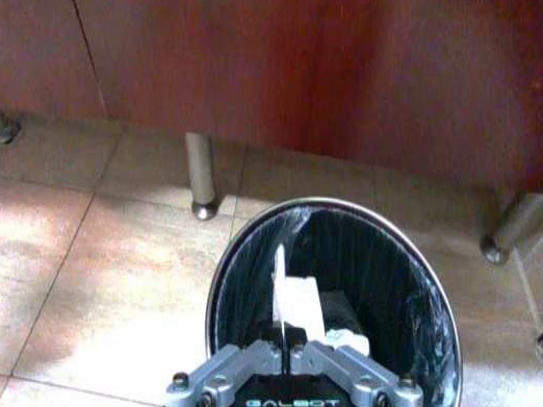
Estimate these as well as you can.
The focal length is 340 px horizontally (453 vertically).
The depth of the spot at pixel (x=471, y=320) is 631 millimeters.
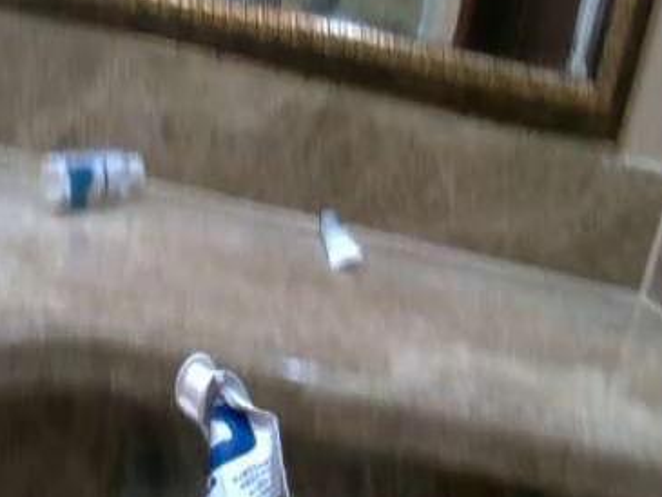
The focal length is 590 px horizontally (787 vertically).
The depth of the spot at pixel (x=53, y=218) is 531 millimeters.
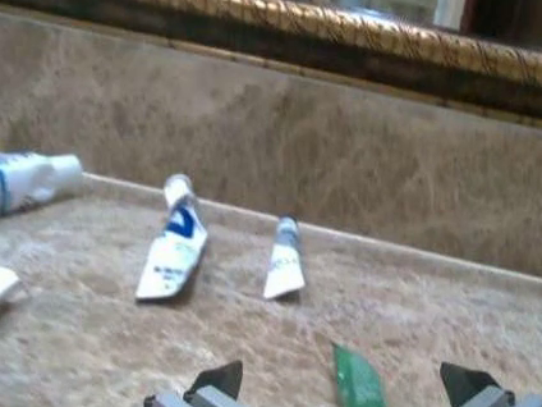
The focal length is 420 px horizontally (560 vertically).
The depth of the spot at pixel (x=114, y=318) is 298 millimeters.
